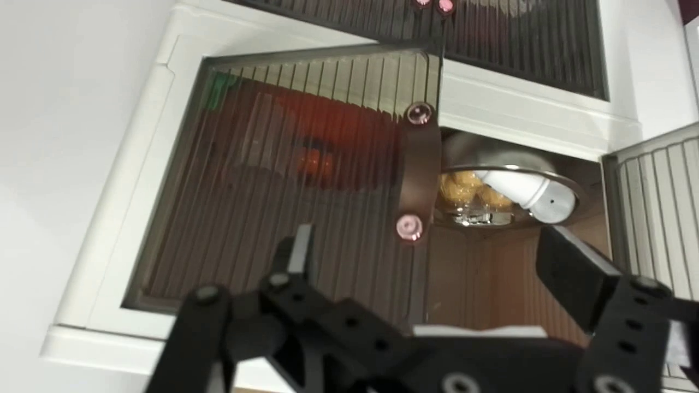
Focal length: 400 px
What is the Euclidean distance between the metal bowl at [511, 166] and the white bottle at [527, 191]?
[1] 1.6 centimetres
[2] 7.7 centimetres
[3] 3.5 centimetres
3
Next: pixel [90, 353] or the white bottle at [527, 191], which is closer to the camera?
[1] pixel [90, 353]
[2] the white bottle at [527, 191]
1
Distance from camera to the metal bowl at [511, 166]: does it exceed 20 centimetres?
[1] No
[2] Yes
2
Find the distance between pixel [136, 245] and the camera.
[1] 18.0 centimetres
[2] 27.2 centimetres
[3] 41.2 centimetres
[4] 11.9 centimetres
2
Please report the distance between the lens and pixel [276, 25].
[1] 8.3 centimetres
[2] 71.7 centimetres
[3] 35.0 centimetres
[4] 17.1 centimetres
3
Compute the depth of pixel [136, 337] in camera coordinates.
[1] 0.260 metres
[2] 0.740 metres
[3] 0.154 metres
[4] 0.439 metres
1
